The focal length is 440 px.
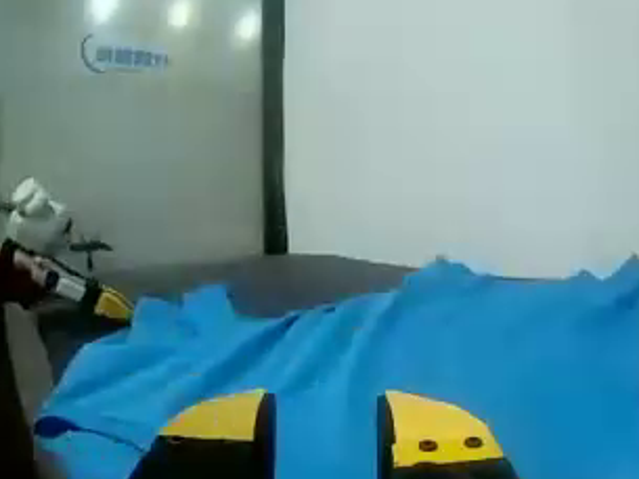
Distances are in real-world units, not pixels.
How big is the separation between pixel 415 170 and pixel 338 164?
24.9 cm

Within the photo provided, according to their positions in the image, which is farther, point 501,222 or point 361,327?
point 501,222

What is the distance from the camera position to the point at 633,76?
1.692ft

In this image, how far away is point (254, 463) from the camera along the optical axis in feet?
0.26

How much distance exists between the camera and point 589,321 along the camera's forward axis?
38.4 centimetres

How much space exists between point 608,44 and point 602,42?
0.49 inches

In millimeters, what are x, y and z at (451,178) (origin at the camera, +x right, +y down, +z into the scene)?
(254, -114, 822)

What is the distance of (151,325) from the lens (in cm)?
44.5

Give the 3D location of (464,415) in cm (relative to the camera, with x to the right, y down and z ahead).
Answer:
(3.5, 4.4, 9.9)

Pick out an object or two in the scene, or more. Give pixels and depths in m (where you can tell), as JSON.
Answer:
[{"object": "cloth", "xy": [503, 360], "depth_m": 0.331}, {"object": "glass partition", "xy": [86, 26]}]

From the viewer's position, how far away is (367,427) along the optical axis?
0.845ft

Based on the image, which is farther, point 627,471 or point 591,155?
point 591,155

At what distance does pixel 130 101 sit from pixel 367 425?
1.02 metres

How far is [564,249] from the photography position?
25.69 inches

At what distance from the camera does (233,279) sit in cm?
81.5

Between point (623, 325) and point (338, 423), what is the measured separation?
300 mm

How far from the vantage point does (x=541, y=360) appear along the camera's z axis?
0.32 meters

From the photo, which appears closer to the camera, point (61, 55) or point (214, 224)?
point (61, 55)
